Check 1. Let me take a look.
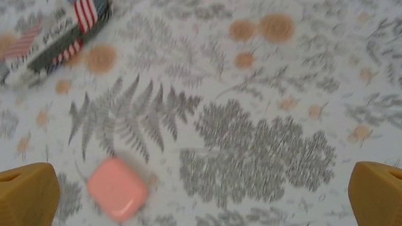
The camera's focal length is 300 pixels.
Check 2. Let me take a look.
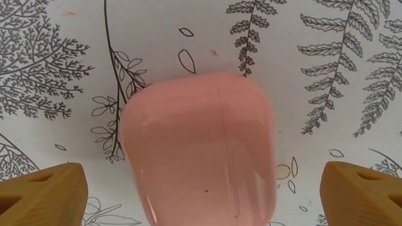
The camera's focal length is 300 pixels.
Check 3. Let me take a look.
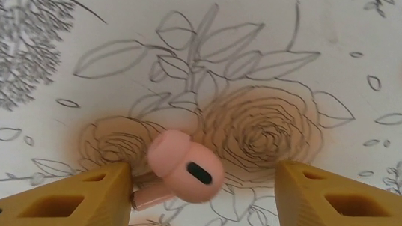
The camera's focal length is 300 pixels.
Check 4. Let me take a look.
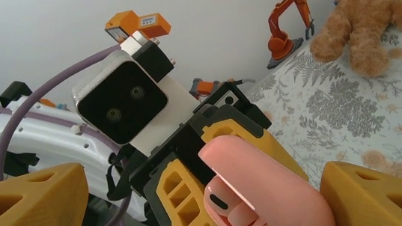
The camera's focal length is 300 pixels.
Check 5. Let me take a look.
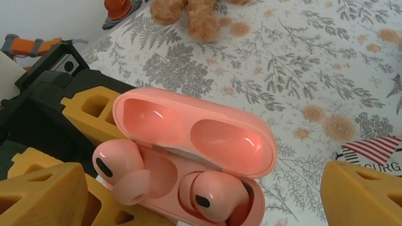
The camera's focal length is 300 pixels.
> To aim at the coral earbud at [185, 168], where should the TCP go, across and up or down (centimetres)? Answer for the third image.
Left 0.5 cm, then up 1.3 cm.
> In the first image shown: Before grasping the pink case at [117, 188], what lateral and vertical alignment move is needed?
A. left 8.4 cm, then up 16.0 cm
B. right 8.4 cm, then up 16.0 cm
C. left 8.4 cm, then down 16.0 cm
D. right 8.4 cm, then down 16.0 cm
C. left 8.4 cm, then down 16.0 cm
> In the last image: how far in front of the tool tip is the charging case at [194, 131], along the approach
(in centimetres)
1.3 cm.
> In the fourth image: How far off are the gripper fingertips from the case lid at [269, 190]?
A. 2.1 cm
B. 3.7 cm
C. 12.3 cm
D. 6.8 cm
A. 2.1 cm
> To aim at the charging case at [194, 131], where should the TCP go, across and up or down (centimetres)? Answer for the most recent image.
Left 0.3 cm, then up 0.8 cm.
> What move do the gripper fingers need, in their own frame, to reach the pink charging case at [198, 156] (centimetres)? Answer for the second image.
Left 0.2 cm, then up 1.3 cm, then back 0.5 cm.
